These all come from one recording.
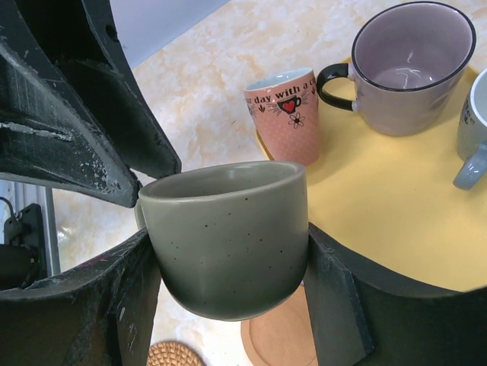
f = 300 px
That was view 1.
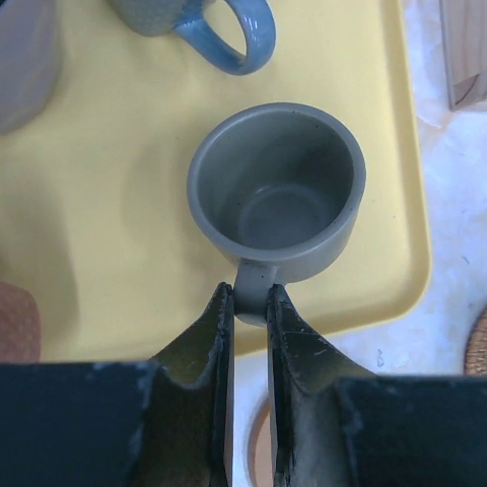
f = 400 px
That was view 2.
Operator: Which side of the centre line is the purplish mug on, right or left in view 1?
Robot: right
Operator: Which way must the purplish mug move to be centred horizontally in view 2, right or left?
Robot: right
